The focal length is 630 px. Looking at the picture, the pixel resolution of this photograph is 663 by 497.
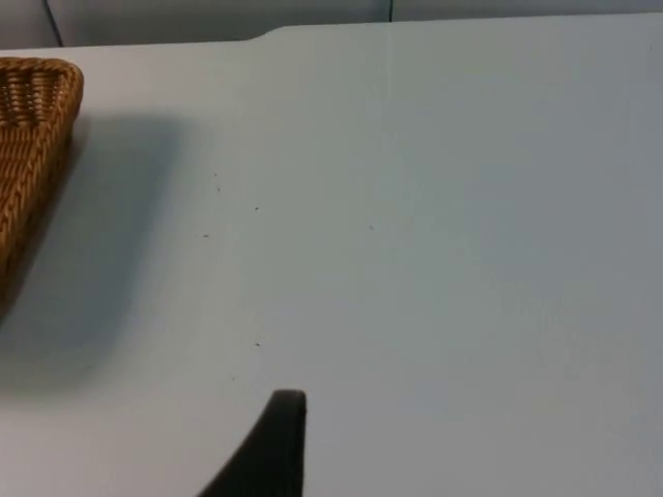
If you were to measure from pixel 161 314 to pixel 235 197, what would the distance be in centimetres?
13.4

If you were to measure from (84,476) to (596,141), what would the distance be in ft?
1.65

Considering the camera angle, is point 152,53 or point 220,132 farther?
point 152,53

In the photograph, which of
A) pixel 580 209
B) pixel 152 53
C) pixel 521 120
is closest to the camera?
pixel 580 209

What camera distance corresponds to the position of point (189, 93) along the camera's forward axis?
2.153 ft

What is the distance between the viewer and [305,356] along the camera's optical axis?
43.8 cm

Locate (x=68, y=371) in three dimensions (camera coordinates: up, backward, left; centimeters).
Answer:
(-7.2, -43.6, 17.9)

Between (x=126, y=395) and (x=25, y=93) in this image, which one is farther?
(x=25, y=93)

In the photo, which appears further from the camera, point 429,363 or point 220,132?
point 220,132

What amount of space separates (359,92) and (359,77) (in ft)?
0.10

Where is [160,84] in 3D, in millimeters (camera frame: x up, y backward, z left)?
(192, -669, 179)

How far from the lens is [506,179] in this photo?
1.820ft

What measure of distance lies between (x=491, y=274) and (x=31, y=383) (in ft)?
1.10

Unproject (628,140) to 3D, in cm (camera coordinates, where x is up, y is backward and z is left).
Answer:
(11.6, -58.6, -27.4)

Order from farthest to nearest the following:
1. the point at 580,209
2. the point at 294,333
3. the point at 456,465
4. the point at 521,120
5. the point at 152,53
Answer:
the point at 152,53
the point at 521,120
the point at 580,209
the point at 294,333
the point at 456,465

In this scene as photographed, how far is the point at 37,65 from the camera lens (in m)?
0.58

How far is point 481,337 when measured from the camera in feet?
1.46

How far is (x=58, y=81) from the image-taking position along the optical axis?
0.58 meters

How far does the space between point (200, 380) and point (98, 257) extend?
5.91 inches

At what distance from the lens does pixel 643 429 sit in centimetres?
39.6

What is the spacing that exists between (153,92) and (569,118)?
16.41 inches

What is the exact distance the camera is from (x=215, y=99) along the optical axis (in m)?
0.65

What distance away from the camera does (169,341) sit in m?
0.45
